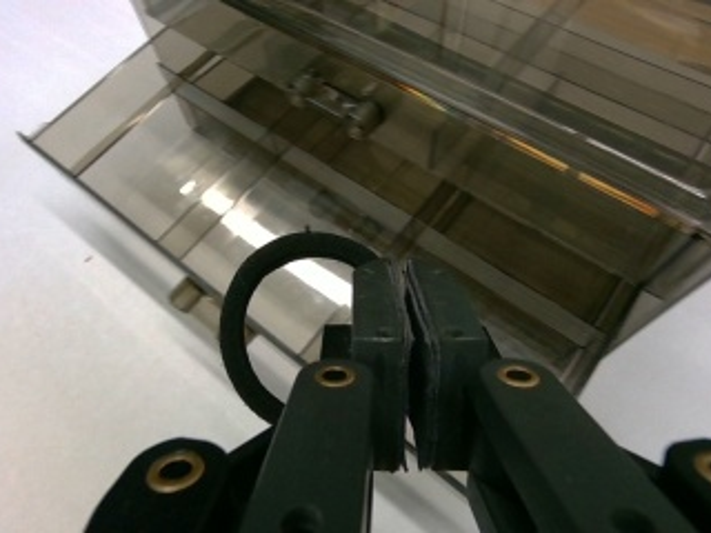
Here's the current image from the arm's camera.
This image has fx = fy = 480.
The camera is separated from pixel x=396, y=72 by 0.14 meters.
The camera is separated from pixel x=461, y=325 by 0.08 meters.
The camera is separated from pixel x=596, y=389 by 0.19 meters.
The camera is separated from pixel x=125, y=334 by 0.22 meters.
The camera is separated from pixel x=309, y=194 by 0.25 meters.
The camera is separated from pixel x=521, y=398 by 0.07 meters.
